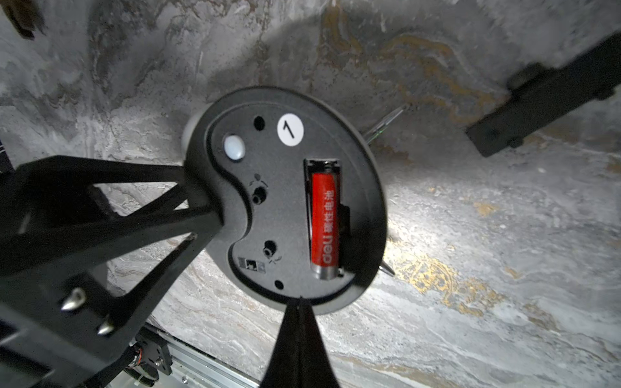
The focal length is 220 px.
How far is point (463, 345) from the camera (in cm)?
14.8
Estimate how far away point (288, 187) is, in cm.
10.6
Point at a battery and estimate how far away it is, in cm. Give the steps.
Pixel: (322, 171)
Edges: (322, 160), (326, 279)
Size in pixels = √((326 - 322)² + (279 - 160)²) = 119 px
True size ≈ 5.2 cm
Depth = focal length × true size / size in pixels = 220 × 5.2 / 119 = 9.6 cm
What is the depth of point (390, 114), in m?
0.124
